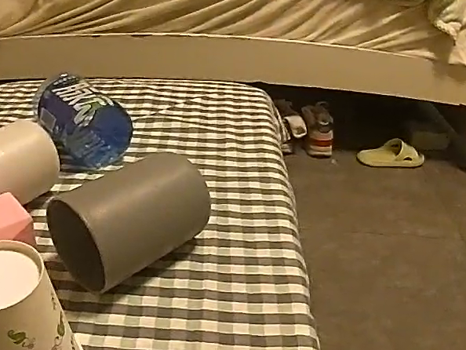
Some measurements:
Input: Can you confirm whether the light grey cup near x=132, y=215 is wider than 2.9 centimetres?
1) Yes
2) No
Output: 1
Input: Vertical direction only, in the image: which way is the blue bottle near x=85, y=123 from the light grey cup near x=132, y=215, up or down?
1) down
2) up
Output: 2
